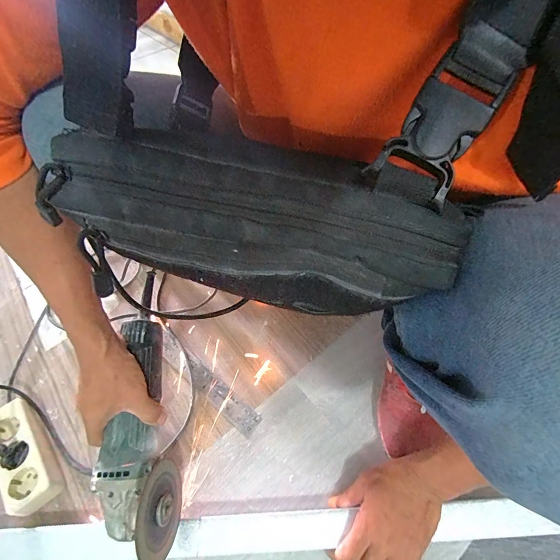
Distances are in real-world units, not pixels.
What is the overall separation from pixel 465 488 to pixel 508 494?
26.5 cm

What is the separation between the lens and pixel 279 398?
520 millimetres

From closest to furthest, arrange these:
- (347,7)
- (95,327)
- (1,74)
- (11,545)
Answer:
(347,7), (1,74), (95,327), (11,545)

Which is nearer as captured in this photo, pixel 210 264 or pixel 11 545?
pixel 210 264

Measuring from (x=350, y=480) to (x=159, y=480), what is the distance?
250mm

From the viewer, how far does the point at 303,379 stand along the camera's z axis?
1.755 feet

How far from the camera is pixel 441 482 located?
0.36 metres

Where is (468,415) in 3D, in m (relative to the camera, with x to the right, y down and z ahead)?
(0.080, 0.057, 0.139)

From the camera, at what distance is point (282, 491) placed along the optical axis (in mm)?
449

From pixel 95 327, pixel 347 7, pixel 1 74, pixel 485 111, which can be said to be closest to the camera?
pixel 485 111

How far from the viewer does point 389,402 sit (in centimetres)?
46.6

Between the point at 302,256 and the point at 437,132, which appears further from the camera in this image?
the point at 302,256

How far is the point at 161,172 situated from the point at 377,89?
126 millimetres

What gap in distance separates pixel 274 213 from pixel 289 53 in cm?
9.4

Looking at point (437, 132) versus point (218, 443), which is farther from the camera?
point (218, 443)

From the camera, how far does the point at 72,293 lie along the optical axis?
0.34 meters

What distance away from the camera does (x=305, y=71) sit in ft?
0.61

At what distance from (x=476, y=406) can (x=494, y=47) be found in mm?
148

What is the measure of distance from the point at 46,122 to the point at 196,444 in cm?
42.6

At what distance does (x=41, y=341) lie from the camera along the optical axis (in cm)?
59.7

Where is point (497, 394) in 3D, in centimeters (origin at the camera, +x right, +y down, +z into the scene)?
(7.8, 4.1, 11.8)

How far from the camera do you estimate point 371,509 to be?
0.38 meters

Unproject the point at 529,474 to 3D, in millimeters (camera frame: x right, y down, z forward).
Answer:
(94, 73, 123)
